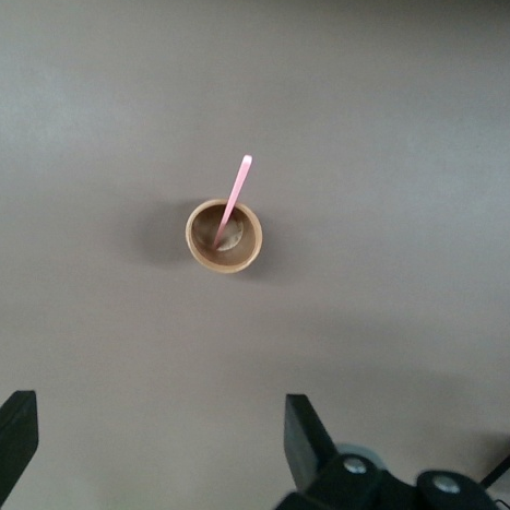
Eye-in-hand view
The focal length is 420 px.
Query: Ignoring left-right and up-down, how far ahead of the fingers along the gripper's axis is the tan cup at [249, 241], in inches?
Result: 13.5in
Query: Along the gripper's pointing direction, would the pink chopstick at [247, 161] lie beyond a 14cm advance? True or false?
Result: true
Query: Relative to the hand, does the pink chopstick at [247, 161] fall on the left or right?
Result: right
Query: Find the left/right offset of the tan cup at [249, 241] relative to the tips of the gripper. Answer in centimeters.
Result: right: 8.1cm
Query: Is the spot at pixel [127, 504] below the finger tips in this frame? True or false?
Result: true
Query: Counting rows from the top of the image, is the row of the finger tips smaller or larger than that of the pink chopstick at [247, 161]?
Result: larger
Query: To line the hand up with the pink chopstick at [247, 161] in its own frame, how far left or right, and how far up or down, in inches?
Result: right: 2.4in, up: 4.5in
